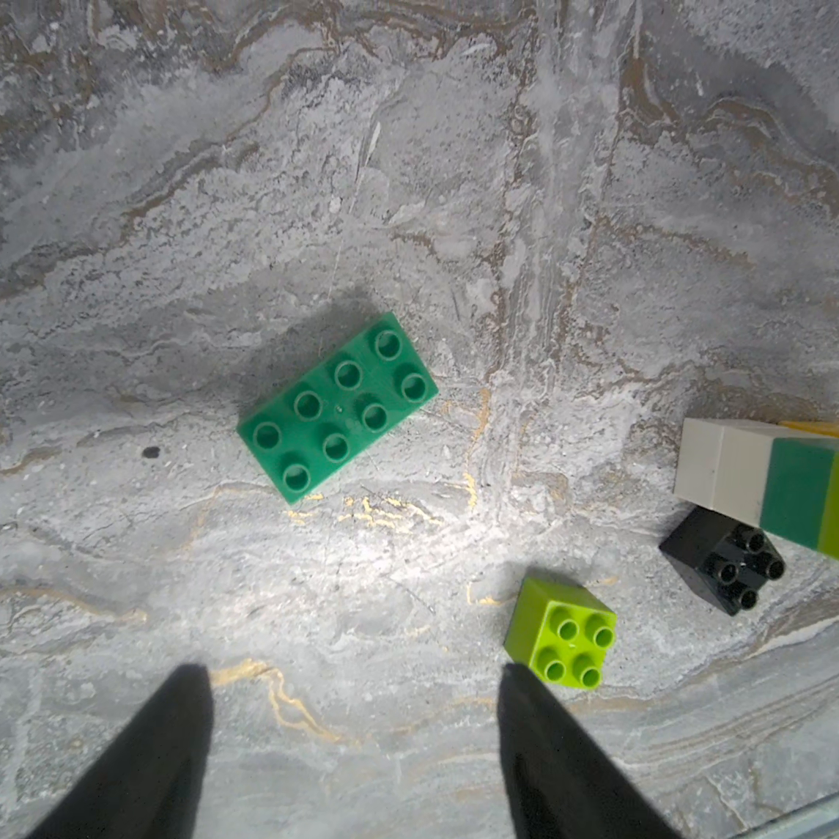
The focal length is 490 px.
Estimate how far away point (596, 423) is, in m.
0.203
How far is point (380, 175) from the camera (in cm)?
17.4
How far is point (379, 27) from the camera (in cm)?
16.6
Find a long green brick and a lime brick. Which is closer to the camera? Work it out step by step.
Long green brick: at (373, 382), depth ~ 16.5 cm
Lime brick: at (563, 621), depth ~ 18.6 cm
Depths: 16.5 < 18.6
Answer: long green brick
